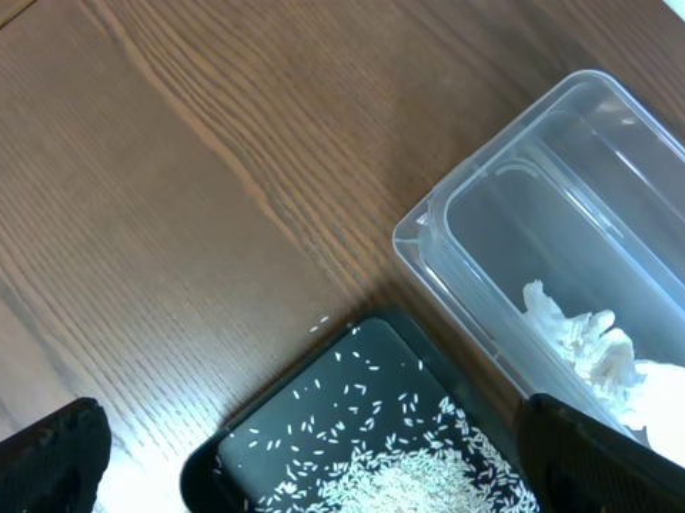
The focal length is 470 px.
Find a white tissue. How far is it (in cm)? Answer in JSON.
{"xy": [650, 391], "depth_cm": 29.7}
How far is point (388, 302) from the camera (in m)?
0.349
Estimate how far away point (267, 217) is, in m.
0.358
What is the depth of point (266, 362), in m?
0.345
